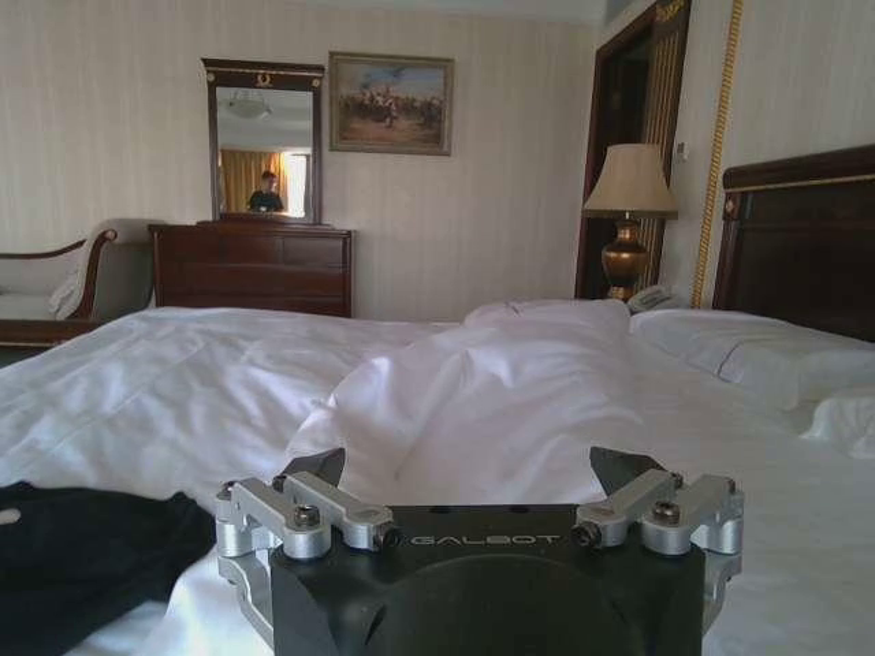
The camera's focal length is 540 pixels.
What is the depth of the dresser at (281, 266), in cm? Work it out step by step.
True span ≈ 113.4 cm
Edges: (154, 259), (351, 271)
Apparent span = sqrt((351 - 154)^2 + (271 - 259)^2) = 197 px
Depth = focal length * true span / apparent span = 540 * 113.4 / 197 = 310.8 cm
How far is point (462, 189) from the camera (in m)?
3.640
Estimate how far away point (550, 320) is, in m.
0.929
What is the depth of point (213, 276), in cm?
316.3
